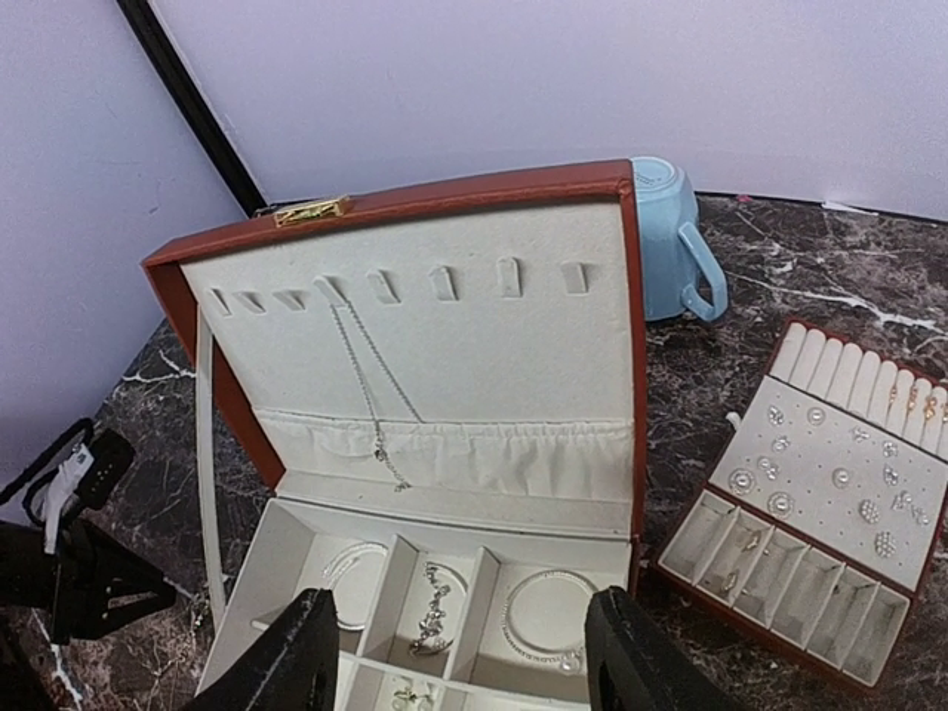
To bring the blue mug and the gripper together by moving only the gripper, which way should it go in the camera view: left or right?
Answer: right
Reading the camera's view from left to right, is the gripper reached before the blue mug?
Answer: yes
